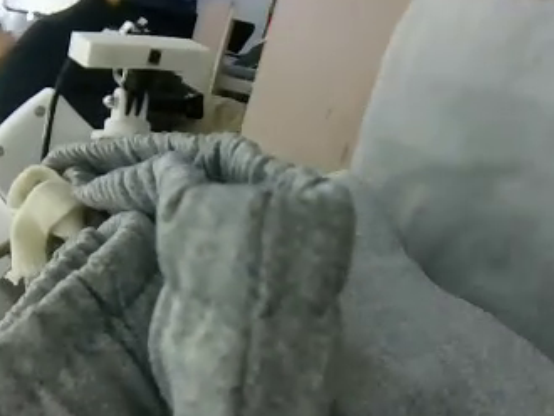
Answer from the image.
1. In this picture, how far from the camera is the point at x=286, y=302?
About 90 millimetres.
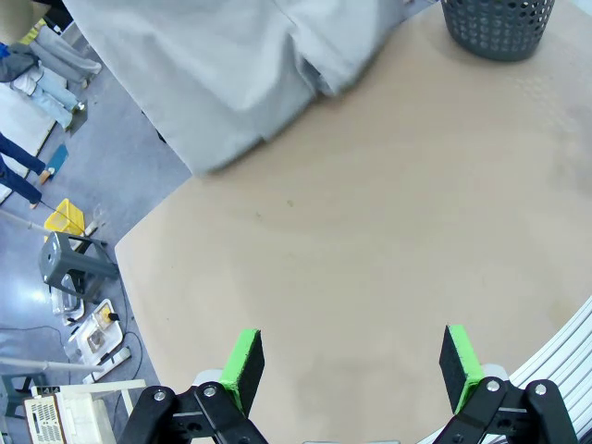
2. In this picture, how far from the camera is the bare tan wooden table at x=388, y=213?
About 474 millimetres.
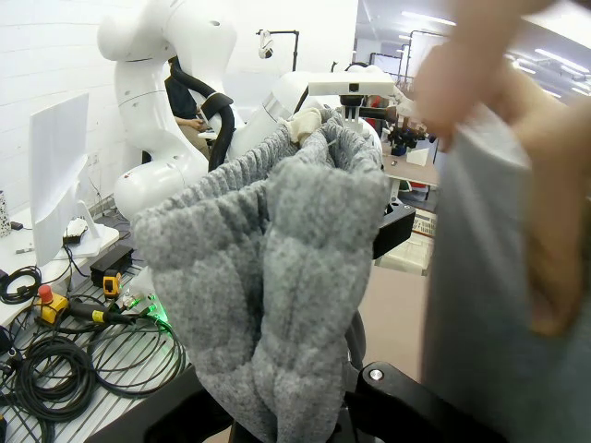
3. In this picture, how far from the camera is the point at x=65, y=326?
About 676 millimetres.
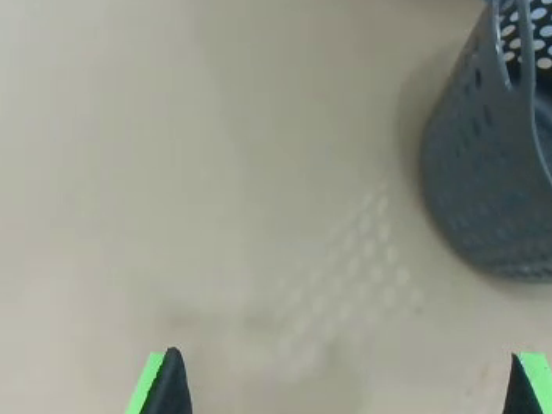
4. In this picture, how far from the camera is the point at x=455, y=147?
About 360 millimetres.
